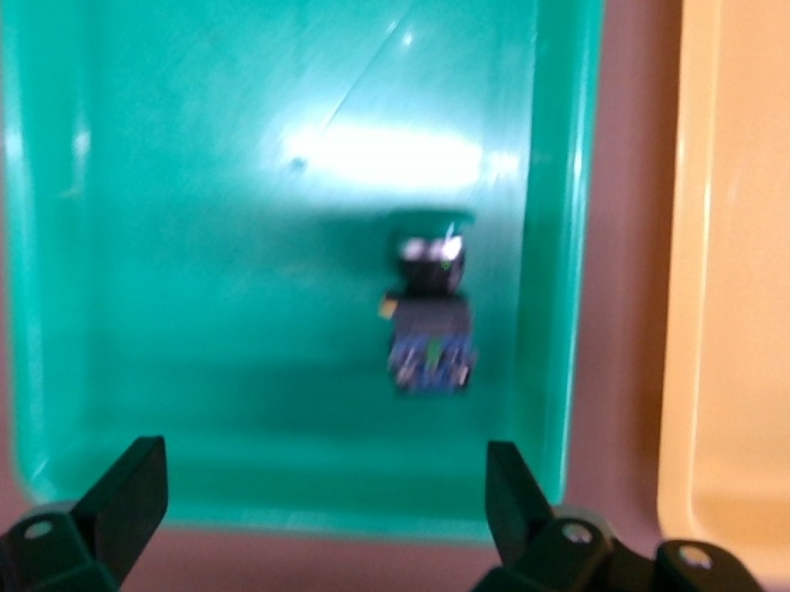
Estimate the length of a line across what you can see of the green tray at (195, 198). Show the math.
Physical size: about 25.1 cm
Opposite edges: (6, 229), (583, 229)
Size in pixels = 583 - 6 = 577 px
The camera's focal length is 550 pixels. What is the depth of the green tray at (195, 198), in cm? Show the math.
Distance = focal length * physical size / size in pixels = 550 * 25.1 / 577 = 23.9 cm
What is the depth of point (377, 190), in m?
0.255
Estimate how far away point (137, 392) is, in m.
0.270
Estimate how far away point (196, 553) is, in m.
0.278
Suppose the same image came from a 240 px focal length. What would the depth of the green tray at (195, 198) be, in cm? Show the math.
Distance = focal length * physical size / size in pixels = 240 * 25.1 / 577 = 10.4 cm
